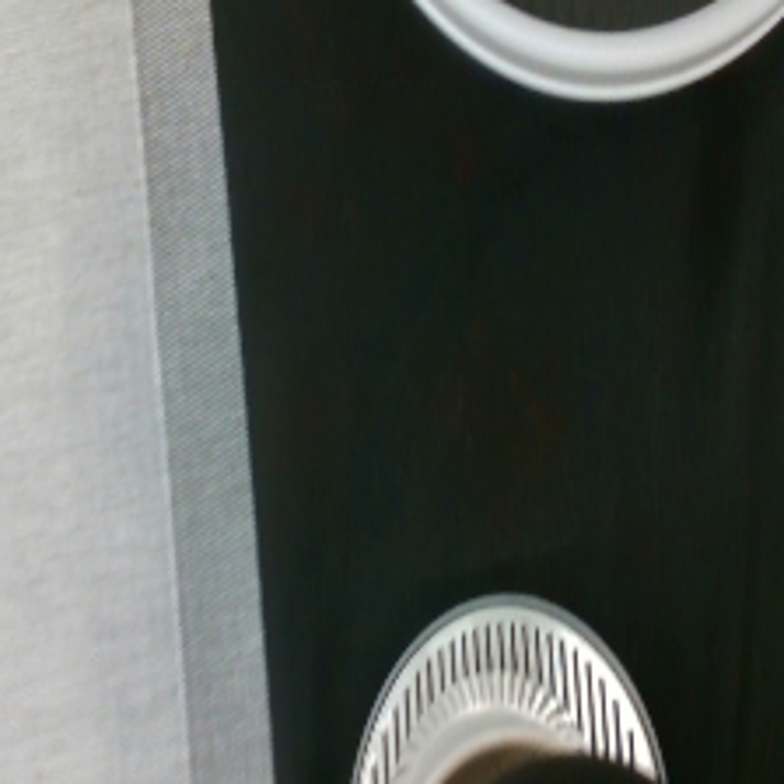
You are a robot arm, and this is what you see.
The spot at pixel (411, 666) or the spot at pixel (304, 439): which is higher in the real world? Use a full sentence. Of the spot at pixel (411, 666) and the spot at pixel (304, 439), the spot at pixel (411, 666) is higher.
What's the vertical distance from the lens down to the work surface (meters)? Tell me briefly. The camera is 0.437 m above the work surface.
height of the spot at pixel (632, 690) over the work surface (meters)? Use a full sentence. Relative to the work surface, the height of the spot at pixel (632, 690) is 0.022 m.
